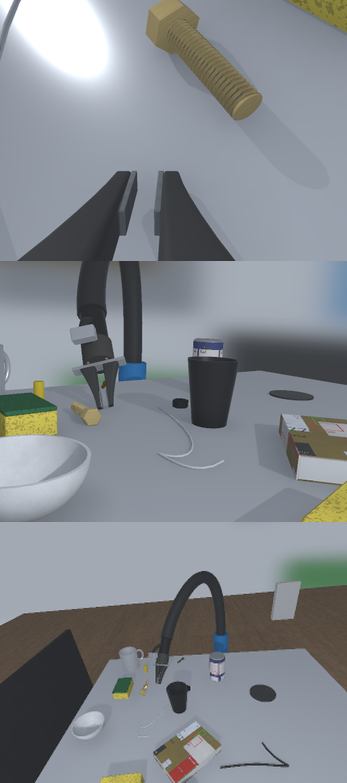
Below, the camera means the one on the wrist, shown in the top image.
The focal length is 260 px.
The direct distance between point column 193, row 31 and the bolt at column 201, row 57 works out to 19 millimeters.
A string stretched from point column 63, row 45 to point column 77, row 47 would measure 13 millimeters.
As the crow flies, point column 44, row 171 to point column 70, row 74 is 65 millimeters.
